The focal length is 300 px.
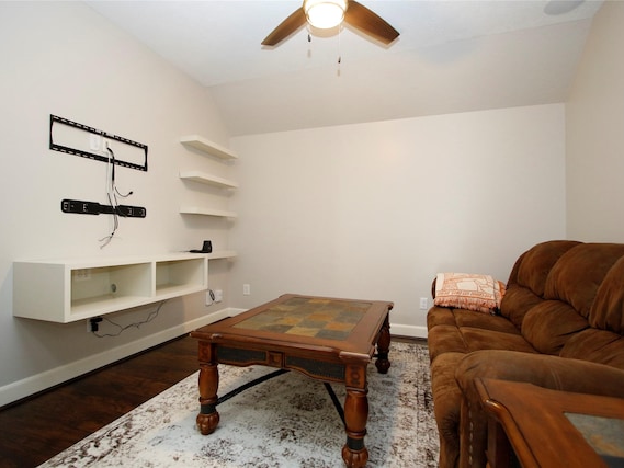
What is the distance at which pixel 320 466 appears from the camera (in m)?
1.30

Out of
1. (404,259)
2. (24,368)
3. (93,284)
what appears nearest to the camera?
(24,368)

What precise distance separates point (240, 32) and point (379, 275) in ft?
8.40

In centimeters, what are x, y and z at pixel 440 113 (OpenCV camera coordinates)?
(129, -121, 302)

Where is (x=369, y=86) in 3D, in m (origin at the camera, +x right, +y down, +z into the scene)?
(0.56, -1.44, 2.92)

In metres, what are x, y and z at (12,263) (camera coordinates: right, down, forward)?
(-1.74, 0.17, 1.77)

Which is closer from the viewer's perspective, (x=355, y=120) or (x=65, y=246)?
(x=65, y=246)

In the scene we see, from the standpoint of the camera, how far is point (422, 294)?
307cm

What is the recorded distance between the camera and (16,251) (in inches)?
70.2

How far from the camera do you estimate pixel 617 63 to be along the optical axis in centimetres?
188

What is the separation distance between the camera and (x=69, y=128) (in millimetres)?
2048

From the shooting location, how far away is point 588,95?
7.44 feet

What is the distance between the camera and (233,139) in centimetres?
378

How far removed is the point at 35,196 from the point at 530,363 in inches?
102

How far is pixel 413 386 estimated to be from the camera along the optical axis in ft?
6.57

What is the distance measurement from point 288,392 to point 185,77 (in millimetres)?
3051

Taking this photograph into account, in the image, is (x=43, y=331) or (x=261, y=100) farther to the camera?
(x=261, y=100)

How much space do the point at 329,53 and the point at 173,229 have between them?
2.17m

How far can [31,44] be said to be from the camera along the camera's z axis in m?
1.84

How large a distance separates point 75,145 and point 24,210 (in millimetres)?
549

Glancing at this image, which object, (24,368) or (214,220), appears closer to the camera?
(24,368)

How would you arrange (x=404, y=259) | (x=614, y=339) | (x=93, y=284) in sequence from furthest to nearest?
(x=404, y=259) → (x=93, y=284) → (x=614, y=339)

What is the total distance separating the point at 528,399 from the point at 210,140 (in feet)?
11.0
